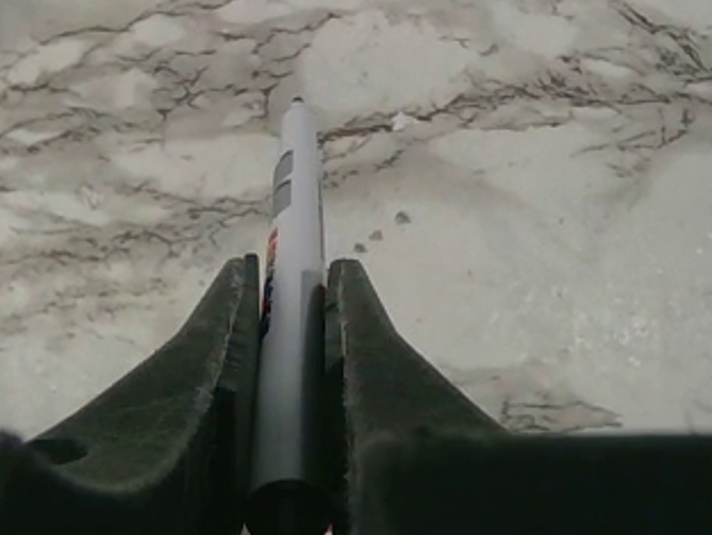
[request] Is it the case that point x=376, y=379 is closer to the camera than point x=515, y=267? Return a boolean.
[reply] True
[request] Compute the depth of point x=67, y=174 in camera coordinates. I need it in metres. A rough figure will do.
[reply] 0.34
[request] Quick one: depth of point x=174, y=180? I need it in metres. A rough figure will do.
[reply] 0.34
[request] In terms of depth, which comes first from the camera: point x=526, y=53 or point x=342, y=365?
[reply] point x=342, y=365
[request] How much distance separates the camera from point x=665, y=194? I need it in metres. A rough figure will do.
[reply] 0.32
